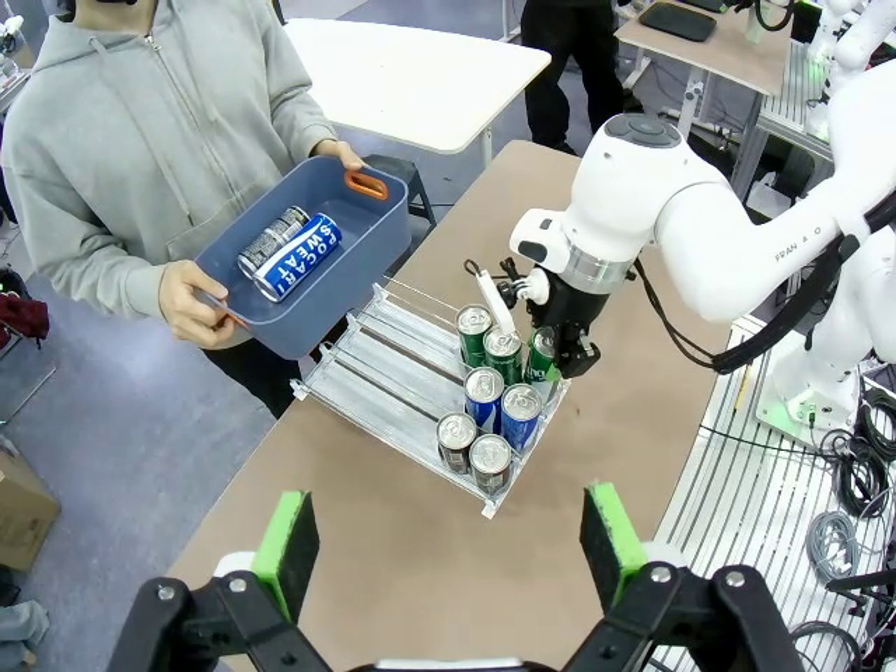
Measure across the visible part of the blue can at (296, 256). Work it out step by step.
True size ≈ 5.0 cm
Edge pixels: (285, 245), (311, 271)
Size in pixels = √((311 - 285)² + (271 - 245)²) = 37 px
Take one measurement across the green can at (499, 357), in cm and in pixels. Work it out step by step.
True size ≈ 4.7 cm
Edge pixels: (486, 357), (521, 357)
Size in pixels = 521 - 486 = 35 px
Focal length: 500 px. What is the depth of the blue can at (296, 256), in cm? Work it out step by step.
Distance from the camera = focal length · true size / size in pixels = 500 · 5.0 / 37 = 67.6 cm
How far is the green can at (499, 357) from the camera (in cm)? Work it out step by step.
Distance from the camera = focal length · true size / size in pixels = 500 · 4.7 / 35 = 67.1 cm
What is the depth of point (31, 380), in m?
1.95
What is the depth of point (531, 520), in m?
0.68
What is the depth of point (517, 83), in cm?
127.3
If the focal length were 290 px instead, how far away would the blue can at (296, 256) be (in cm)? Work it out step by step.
Distance from the camera = focal length · true size / size in pixels = 290 · 5.0 / 37 = 39.2 cm
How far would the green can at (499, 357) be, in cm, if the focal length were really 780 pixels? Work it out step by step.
Distance from the camera = focal length · true size / size in pixels = 780 · 4.7 / 35 = 104.7 cm
